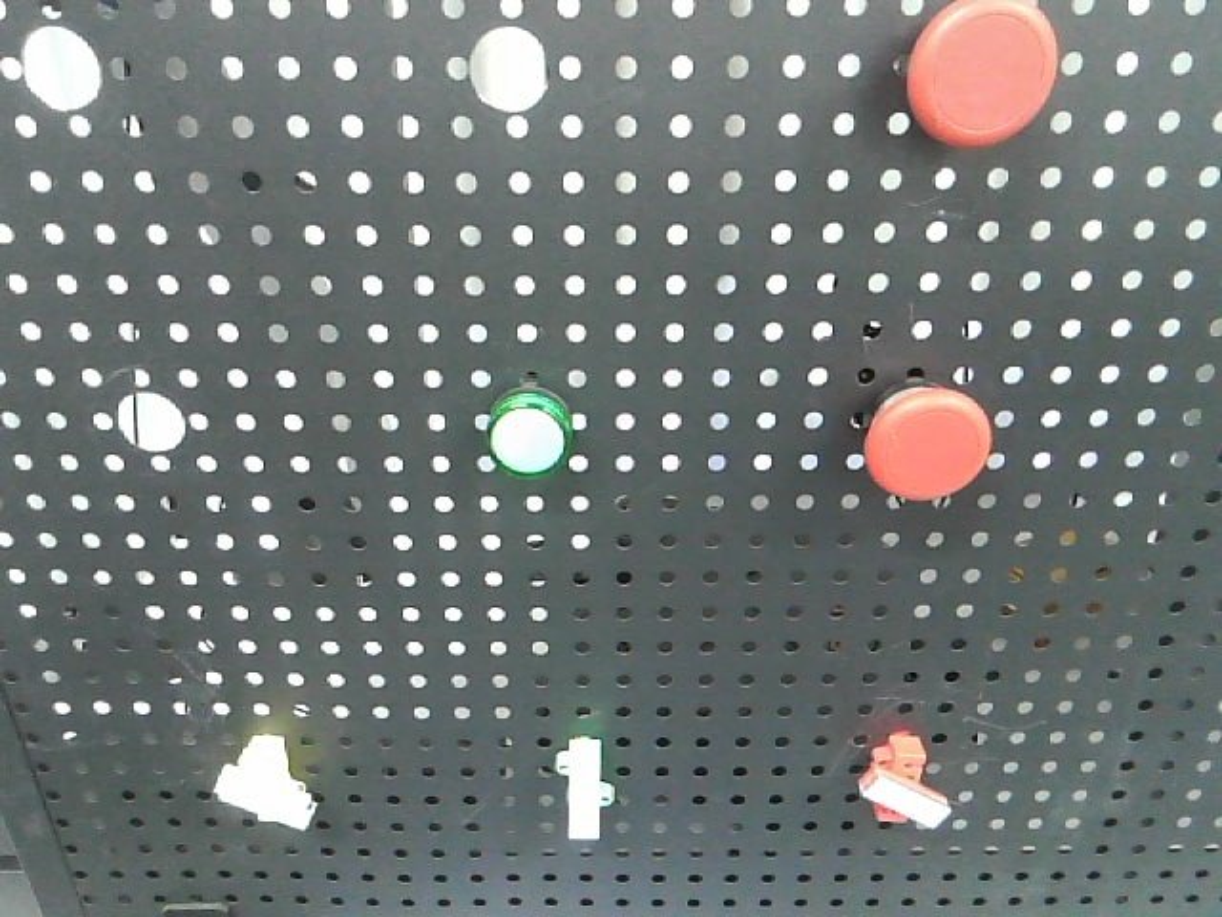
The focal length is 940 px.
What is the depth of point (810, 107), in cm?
27.2
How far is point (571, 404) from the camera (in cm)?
31.1
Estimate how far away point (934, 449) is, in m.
0.29
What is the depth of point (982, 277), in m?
0.30
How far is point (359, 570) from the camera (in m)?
0.34
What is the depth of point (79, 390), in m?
0.31
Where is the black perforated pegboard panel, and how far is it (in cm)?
(459, 457), 32.0 cm
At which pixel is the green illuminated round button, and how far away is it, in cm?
(529, 430), 30.2 cm
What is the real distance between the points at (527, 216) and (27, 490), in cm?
20.2
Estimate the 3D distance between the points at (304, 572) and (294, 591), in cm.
1.0
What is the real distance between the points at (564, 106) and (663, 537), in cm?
14.8
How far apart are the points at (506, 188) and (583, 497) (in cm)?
10.8
